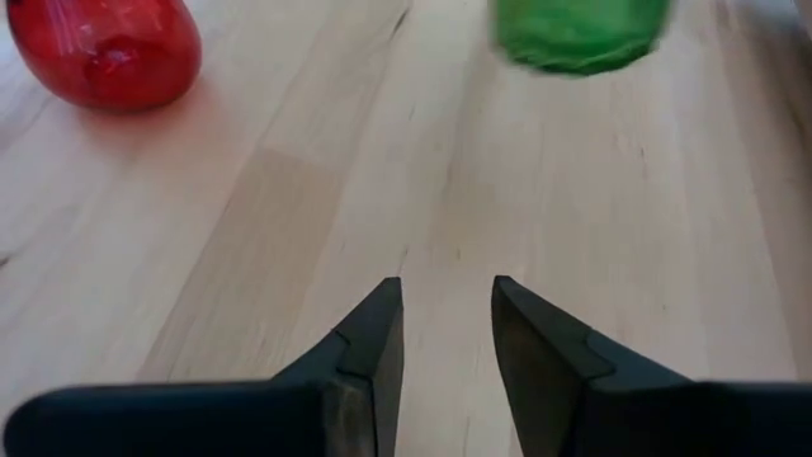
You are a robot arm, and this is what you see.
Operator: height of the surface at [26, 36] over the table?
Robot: 0.033 m
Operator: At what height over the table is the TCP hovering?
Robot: 0.067 m
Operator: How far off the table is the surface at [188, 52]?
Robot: 0.022 m
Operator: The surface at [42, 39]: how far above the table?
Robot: 0.034 m
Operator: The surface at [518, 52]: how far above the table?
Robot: 0.000 m
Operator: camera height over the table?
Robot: 0.168 m
